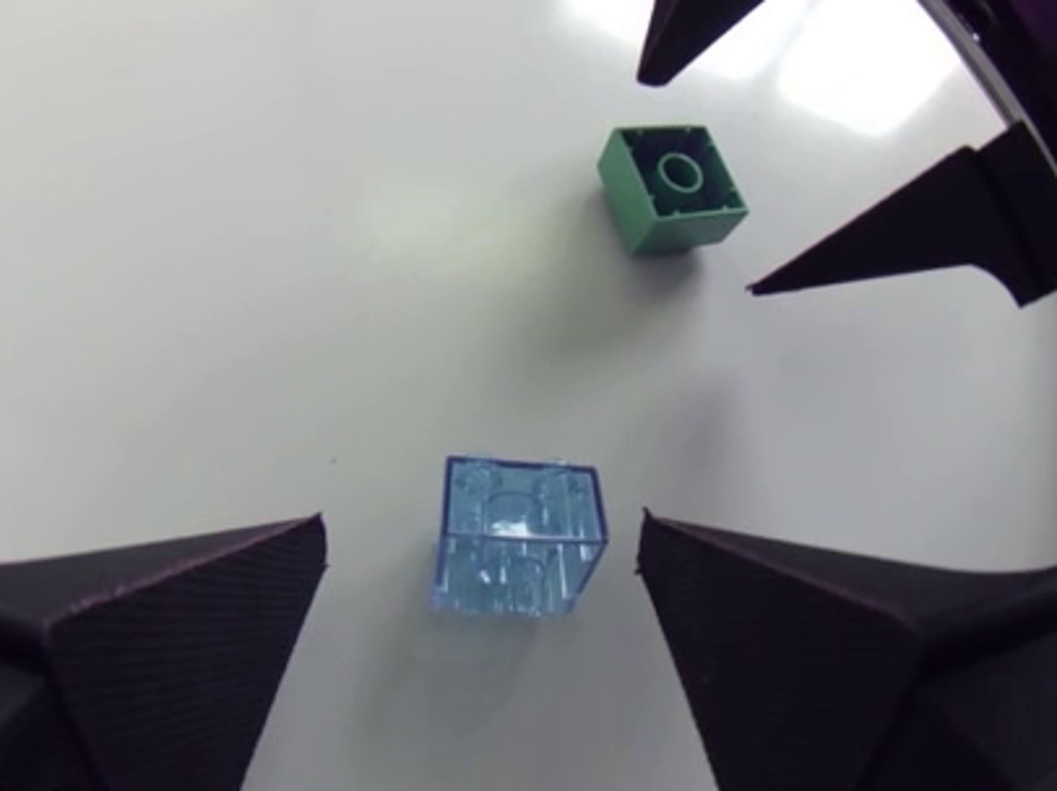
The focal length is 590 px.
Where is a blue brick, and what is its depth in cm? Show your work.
Pixel: (524, 539)
Edge pixels: (440, 532), (606, 546)
Size in the image = √((606 − 440)² + (546 − 532)²) = 167 px
Actual size ≈ 3.2 cm
Depth = focal length × actual size / size in the image = 590 × 3.2 / 167 = 11.3 cm
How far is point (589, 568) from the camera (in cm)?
11.2
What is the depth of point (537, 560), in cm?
11.5
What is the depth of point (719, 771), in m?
0.08
